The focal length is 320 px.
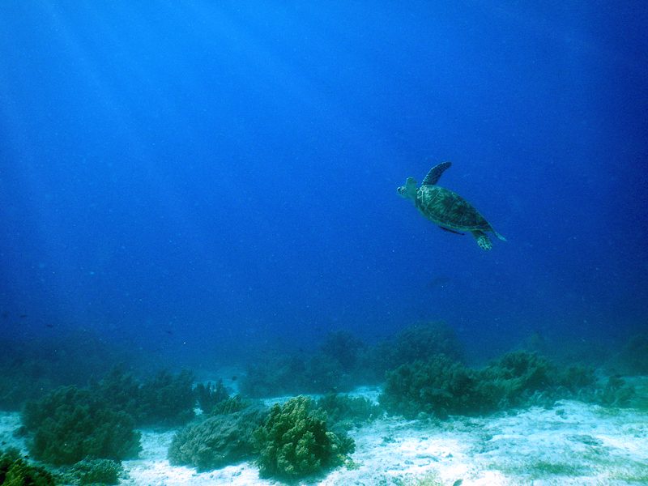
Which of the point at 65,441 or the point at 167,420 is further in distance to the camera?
the point at 167,420

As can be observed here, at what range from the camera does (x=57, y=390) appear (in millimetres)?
8773

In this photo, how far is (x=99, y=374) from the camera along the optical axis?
1555 centimetres

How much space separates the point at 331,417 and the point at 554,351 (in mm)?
17113

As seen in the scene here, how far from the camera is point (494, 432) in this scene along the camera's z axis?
20.1ft

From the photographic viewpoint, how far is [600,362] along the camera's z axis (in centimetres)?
1548

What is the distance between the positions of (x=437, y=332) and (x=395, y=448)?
10772 mm

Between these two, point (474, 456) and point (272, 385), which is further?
point (272, 385)

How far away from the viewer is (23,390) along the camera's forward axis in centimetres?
1150

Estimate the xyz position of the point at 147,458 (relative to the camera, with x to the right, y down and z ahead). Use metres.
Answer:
(-3.82, 4.66, 6.90)

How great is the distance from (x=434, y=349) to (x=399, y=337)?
1.78 m

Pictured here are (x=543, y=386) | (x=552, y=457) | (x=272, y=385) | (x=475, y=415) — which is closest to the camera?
(x=552, y=457)

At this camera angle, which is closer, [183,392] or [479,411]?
[479,411]

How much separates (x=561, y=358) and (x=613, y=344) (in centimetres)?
726

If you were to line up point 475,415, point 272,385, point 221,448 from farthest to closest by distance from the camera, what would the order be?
1. point 272,385
2. point 475,415
3. point 221,448

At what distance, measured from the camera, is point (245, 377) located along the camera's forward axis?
1525 centimetres

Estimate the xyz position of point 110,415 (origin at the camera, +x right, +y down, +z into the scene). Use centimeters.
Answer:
(-512, 415, 766)

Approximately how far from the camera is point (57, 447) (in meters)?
6.36

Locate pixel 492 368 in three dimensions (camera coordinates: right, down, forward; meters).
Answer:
(4.63, 3.45, 8.80)

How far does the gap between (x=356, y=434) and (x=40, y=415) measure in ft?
26.5

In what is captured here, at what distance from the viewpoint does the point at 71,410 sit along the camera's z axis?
7848mm

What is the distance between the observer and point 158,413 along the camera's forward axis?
380 inches

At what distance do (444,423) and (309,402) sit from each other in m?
3.00
